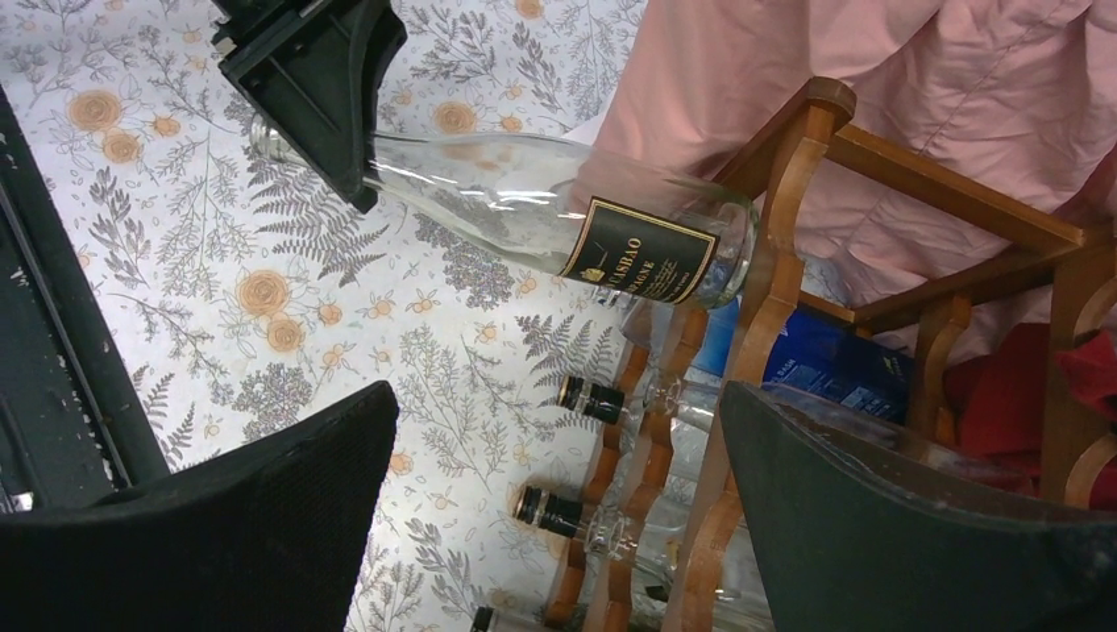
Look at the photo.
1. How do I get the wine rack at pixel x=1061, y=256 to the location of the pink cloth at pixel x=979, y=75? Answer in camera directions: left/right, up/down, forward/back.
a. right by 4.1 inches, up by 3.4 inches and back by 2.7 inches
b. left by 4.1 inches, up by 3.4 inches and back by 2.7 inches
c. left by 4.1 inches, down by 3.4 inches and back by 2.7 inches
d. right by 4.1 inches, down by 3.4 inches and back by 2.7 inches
b. left by 4.1 inches, up by 3.4 inches and back by 2.7 inches
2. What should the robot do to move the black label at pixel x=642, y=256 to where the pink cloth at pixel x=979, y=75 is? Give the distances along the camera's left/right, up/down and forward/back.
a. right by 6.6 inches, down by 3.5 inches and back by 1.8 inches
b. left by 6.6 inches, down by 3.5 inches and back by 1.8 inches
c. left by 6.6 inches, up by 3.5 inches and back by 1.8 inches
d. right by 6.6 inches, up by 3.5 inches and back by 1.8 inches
d. right by 6.6 inches, up by 3.5 inches and back by 1.8 inches
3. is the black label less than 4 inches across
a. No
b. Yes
b. Yes
